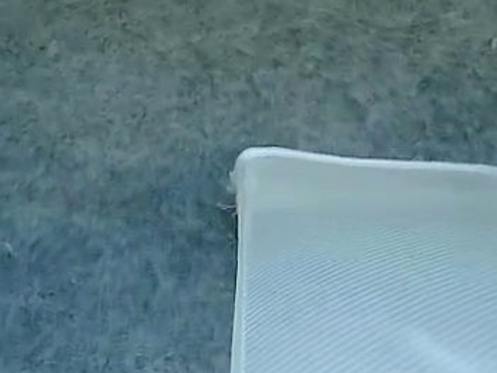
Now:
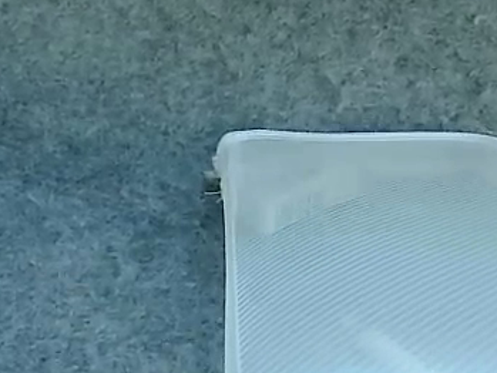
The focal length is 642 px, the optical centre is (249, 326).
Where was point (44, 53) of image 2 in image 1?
[91, 94]
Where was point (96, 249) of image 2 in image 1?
[135, 267]
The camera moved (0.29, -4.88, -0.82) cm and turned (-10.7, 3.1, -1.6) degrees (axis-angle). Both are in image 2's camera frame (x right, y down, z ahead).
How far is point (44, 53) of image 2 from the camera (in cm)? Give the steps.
Same point in image 1: (91, 94)
Lens distortion: small
With the camera's turn undone = (91, 94) rotated by (10.7, -3.1, 1.6) degrees = (46, -64)
Disparity in y = -64 - 53 = -117 px
Pixels from centre = -64 - 326 = -390 px
Depth = (focal length × move down - pixels from centre × move ahead) / disparity = (642 × (-4.88) - (-390) × (-0.82)) / (-117) = (-3132.96 - 319.8) / (-117) = -3452.76 / (-117) = 29.5 cm
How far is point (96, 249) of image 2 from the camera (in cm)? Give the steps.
Same point in image 1: (135, 267)
Lens distortion: small
With the camera's turn undone = (135, 267) rotated by (10.7, -3.1, 1.6) degrees = (97, 137)
Disparity in y = 137 - 249 = -112 px
Pixels from centre = 137 - 326 = -189 px
Depth = (focal length × move down - pixels from centre × move ahead) / disparity = (642 × (-4.88) - (-189) × (-0.82)) / (-112) = (-3132.96 - 154.98) / (-112) = -3287.94 / (-112) = 29.4 cm
